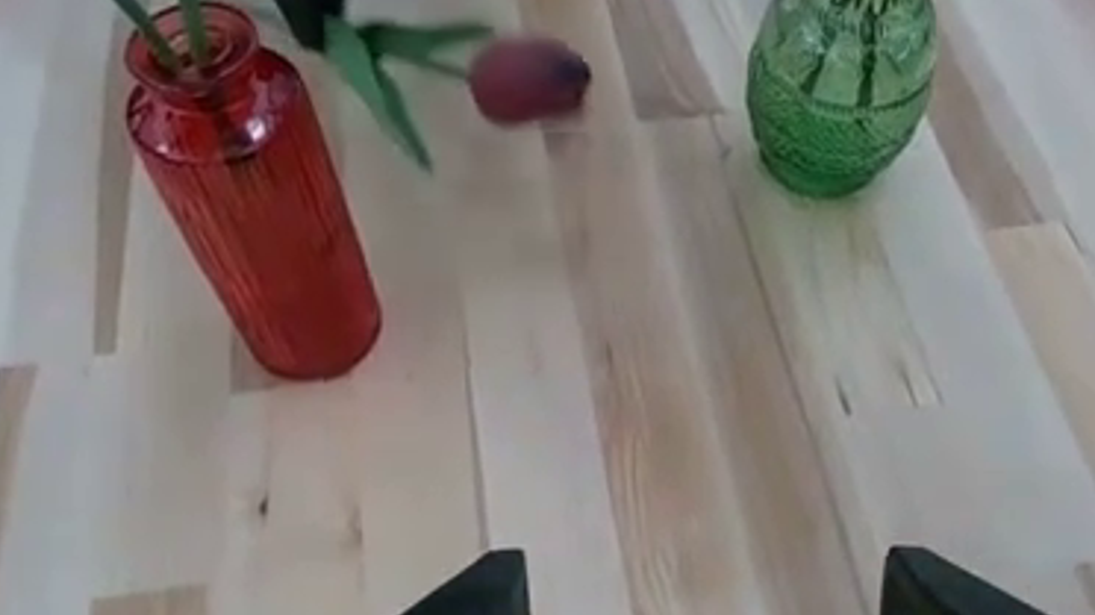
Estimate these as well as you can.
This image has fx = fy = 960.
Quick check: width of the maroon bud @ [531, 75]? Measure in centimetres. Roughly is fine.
roughly 6 cm
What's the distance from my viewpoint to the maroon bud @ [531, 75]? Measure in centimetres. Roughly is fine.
roughly 42 cm
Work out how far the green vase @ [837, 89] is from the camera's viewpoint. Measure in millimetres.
roughly 354 mm
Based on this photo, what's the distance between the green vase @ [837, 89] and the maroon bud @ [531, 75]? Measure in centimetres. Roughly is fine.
roughly 14 cm
